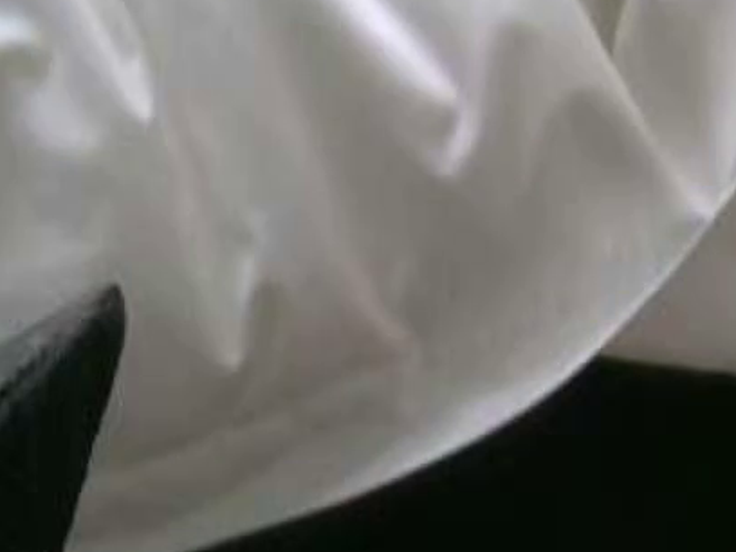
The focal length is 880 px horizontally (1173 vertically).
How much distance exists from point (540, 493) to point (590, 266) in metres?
0.14

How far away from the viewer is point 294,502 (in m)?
0.31

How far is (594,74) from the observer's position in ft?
0.99

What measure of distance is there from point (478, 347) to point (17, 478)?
0.24 meters

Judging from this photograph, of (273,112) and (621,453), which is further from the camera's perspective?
(621,453)

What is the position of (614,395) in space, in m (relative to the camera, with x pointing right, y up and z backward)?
(0.124, -0.045, -0.435)

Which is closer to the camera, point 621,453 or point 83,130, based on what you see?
point 83,130

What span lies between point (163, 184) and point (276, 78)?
4.2cm

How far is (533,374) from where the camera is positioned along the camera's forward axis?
0.33 metres

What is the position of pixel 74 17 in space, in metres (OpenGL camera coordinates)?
(-0.080, 0.053, -0.245)

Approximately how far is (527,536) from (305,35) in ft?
0.83

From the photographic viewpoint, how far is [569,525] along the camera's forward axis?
45.8 centimetres

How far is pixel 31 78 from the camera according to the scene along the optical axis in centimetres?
24.3

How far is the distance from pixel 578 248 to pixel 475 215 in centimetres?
4.3

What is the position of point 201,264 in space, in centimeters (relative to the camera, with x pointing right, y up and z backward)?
(-5.1, 0.3, -27.2)

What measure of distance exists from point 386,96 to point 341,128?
0.054ft

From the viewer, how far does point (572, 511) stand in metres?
0.45

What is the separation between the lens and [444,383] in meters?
0.32

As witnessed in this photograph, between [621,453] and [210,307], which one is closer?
[210,307]

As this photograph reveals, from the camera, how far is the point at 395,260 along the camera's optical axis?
29.9 centimetres

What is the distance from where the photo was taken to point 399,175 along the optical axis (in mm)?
290
